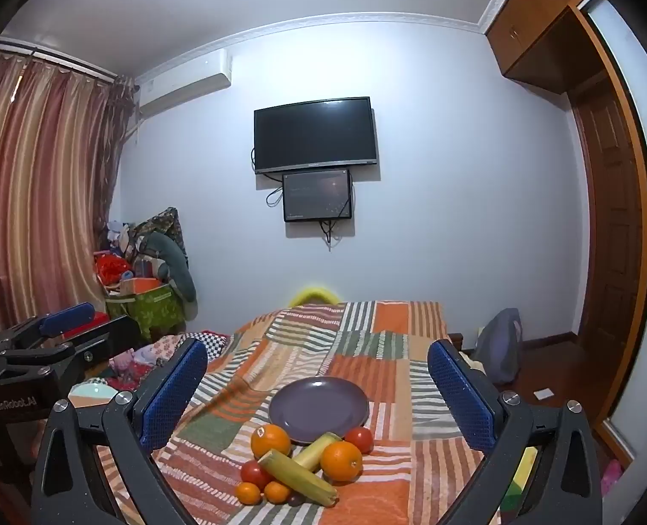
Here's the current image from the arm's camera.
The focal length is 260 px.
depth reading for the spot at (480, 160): 4.5 ft
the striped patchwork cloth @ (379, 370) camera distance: 2.0 ft
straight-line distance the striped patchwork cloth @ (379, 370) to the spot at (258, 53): 6.9 ft
